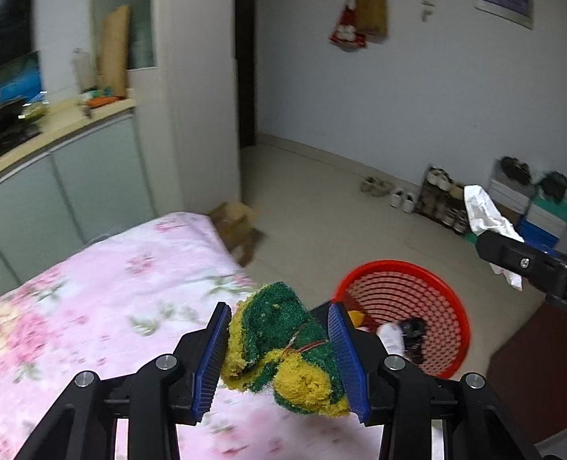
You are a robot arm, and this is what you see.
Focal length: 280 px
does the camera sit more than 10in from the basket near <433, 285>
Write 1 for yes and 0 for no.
1

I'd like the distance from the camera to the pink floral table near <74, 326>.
about 10.6in

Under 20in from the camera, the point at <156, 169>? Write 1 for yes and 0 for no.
0

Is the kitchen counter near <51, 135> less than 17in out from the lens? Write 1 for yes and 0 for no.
0

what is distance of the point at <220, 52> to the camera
about 33.9in

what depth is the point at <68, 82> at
about 39.3in

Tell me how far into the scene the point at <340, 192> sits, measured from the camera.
about 73.6in

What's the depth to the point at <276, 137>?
about 96.0in

